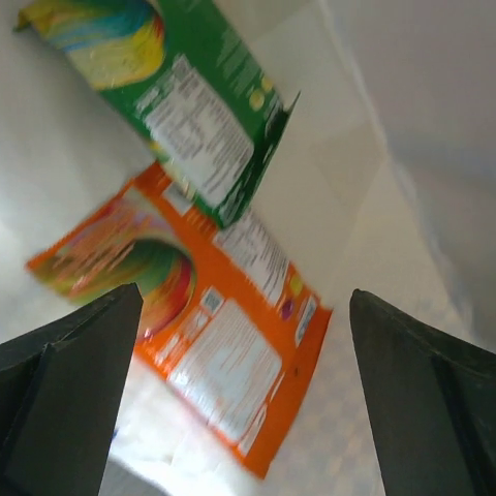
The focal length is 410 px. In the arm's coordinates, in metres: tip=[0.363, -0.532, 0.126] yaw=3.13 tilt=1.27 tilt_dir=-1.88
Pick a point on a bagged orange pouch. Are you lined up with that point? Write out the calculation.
Bagged orange pouch: pixel (234, 326)
Spot straight below the gripper: (120, 314)
Offset right in the image ~ 0.065 m
Offset up in the image ~ -0.002 m
Image right, in the arm's axes = (cos(yaw), sin(yaw)) = (cos(3.13), sin(3.13)) = (-1.000, 0.012)
Image up, in the arm's axes = (-sin(yaw), cos(yaw)) = (-0.012, -1.000)
Move = offset right * image right + offset up * image up = 0.065 * (-1.000, 0.012) + (-0.002) * (-0.012, -1.000) = (-0.065, 0.003) m
Goal = tip + move = (0.363, -0.532) + (-0.065, 0.003) = (0.298, -0.529) m
Distance to move = sqrt((-0.065)**2 + 0.003**2) = 0.065 m
Lined up (within 0.02 m)? 0.065 >= 0.02, so no
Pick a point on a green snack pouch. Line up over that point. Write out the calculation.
Green snack pouch: pixel (169, 64)
Spot straight below the gripper: (120, 314)
Offset right in the image ~ -0.004 m
Offset up in the image ~ 0.135 m
Image right, in the arm's axes = (cos(yaw), sin(yaw)) = (cos(3.13), sin(3.13)) = (-1.000, 0.012)
Image up, in the arm's axes = (-sin(yaw), cos(yaw)) = (-0.012, -1.000)
Move = offset right * image right + offset up * image up = -0.004 * (-1.000, 0.012) + 0.135 * (-0.012, -1.000) = (0.002, -0.135) m
Goal = tip + move = (0.363, -0.532) + (0.002, -0.135) = (0.365, -0.667) m
Distance to move = sqrt(0.002**2 + (-0.135)**2) = 0.135 m
Already lined up (within 0.02 m)? 0.135 >= 0.02, so no
